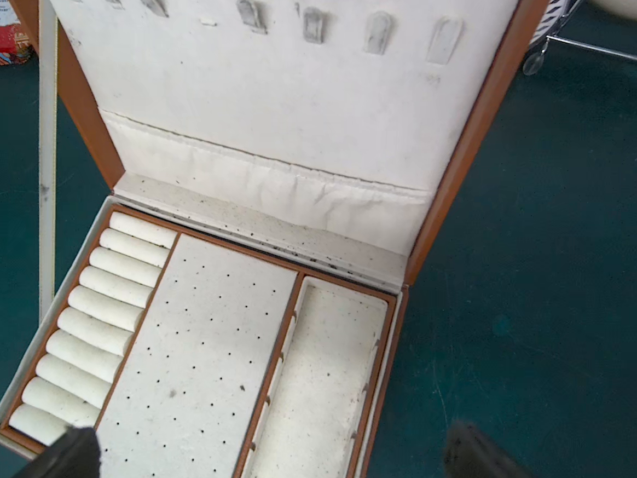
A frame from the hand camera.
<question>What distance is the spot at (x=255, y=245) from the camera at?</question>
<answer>25.8 cm</answer>
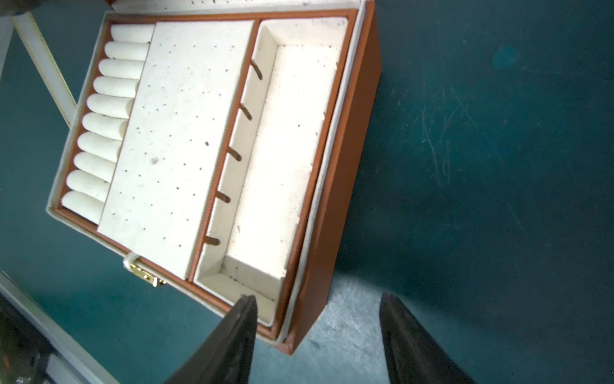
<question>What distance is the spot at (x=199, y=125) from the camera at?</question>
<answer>13.7 cm</answer>
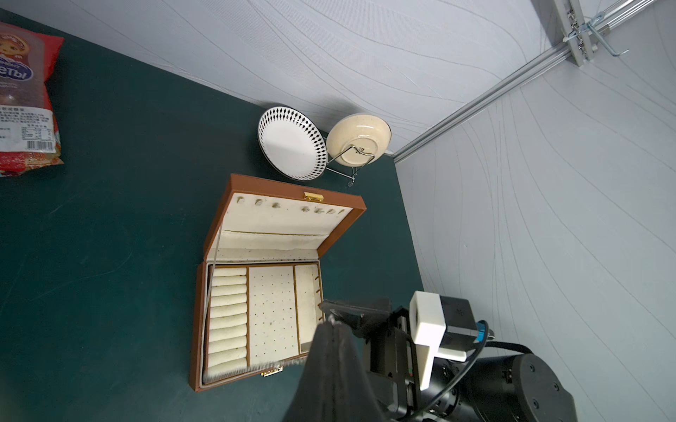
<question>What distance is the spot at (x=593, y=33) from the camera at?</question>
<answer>50.5 cm</answer>
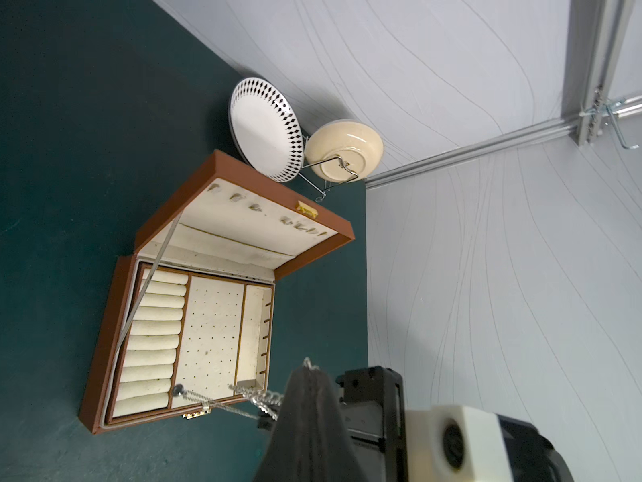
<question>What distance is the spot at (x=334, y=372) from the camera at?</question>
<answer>67.3 cm</answer>
